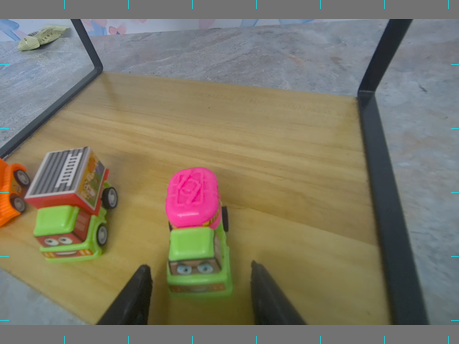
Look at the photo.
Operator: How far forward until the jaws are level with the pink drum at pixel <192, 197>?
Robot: 1.4 cm
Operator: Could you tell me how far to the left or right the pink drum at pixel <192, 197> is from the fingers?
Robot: Left by 0.3 cm
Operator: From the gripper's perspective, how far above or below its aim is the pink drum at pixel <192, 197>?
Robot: Up by 3.1 cm
